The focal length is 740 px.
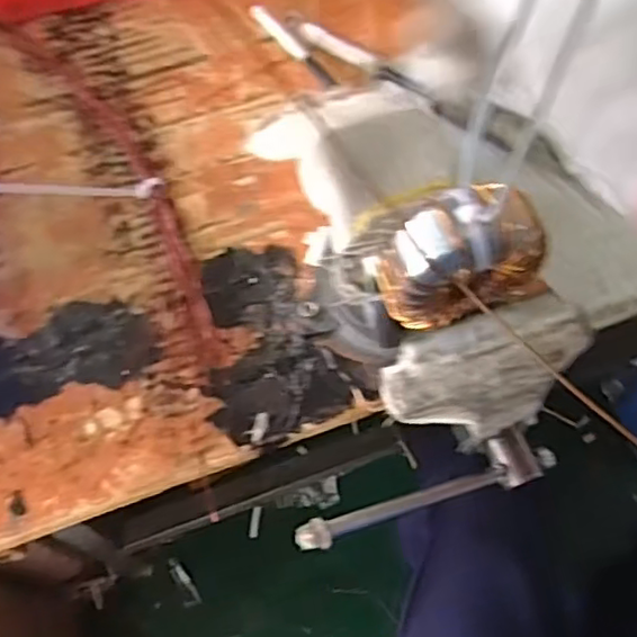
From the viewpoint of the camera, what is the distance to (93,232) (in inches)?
21.53

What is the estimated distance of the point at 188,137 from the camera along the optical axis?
1.914ft

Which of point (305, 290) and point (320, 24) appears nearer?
point (305, 290)

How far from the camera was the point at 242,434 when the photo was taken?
18.52 inches

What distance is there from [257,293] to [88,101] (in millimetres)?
222

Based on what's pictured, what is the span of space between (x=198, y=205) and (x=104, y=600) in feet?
2.718

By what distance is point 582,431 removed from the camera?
1.234 metres

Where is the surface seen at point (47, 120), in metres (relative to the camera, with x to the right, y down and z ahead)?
(-0.206, -0.149, 0.600)

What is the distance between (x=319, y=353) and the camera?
49.4 centimetres

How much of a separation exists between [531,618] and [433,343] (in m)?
0.301

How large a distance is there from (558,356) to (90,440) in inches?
11.59

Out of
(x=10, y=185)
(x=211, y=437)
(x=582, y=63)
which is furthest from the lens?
(x=10, y=185)

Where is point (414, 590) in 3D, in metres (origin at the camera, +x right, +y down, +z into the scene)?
(0.078, 0.221, 0.575)

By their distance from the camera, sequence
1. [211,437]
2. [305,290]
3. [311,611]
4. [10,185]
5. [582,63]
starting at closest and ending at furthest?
[582,63] < [211,437] < [305,290] < [10,185] < [311,611]

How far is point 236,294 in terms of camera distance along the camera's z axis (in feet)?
1.692

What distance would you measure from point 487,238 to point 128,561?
1016 mm

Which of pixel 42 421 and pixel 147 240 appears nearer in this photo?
pixel 42 421

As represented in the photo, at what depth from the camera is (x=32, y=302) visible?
1.716 ft

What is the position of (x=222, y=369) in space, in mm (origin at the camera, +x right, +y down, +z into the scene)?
(-62, 35, 488)

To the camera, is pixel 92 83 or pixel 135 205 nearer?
pixel 135 205

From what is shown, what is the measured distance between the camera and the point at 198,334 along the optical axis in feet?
1.632

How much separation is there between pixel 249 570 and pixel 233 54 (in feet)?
2.664

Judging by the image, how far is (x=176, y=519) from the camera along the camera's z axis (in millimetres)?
1116
